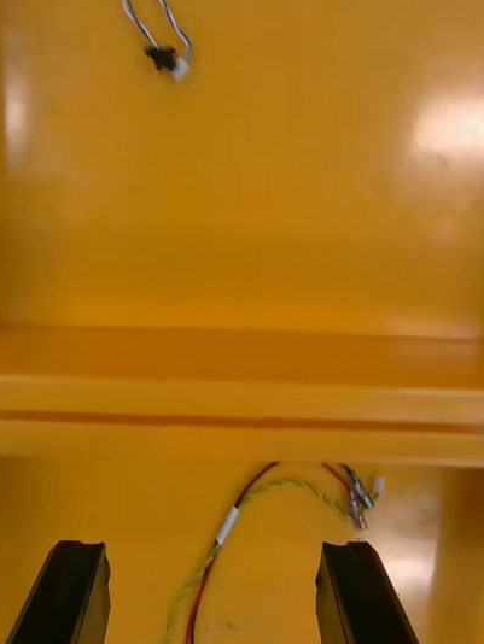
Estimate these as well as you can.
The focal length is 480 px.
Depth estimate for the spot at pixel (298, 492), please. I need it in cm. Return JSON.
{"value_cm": 27.0}

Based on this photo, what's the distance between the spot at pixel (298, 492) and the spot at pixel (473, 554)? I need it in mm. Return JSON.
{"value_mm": 116}

